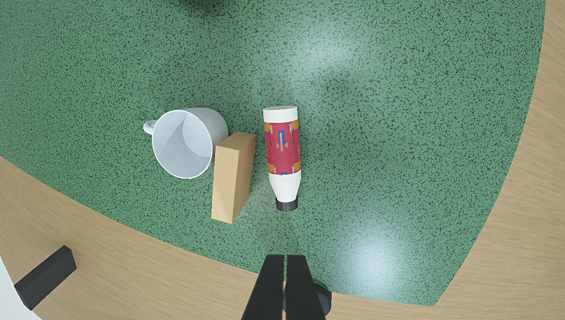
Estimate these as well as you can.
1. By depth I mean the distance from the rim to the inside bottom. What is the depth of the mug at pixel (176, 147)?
7 cm
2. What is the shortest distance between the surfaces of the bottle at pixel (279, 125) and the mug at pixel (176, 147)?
6 cm
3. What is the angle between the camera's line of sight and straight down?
21 degrees
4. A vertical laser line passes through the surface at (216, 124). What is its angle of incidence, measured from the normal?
84 degrees
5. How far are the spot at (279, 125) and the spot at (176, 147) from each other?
16 cm
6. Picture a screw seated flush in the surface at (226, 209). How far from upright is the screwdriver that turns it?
0 degrees
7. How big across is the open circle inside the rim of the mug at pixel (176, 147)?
8 cm
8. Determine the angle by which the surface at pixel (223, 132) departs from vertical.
7 degrees
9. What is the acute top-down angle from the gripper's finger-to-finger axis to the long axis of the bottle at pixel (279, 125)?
85 degrees
